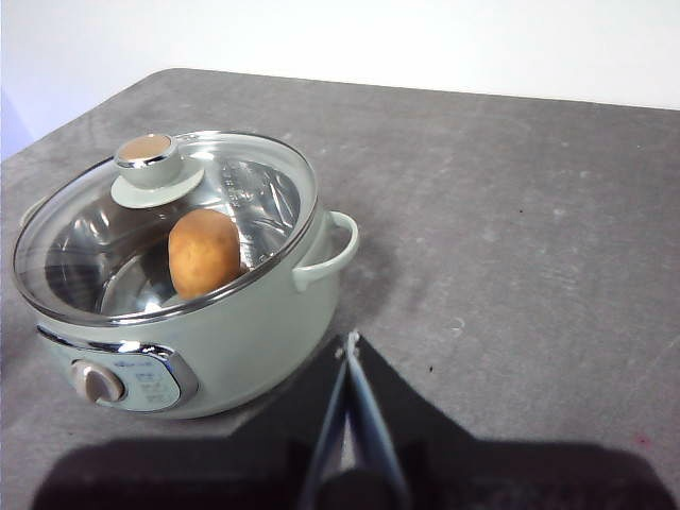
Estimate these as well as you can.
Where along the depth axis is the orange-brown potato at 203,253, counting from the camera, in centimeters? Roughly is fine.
Somewhere near 40 cm.
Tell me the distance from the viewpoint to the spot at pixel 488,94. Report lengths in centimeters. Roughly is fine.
Approximately 78 cm.
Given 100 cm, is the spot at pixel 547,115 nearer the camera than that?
yes
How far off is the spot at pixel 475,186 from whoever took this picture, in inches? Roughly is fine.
Depth: 23 in.
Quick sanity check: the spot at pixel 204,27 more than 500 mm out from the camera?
yes
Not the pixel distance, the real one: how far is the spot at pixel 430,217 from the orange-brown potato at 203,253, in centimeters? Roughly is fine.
roughly 27 cm
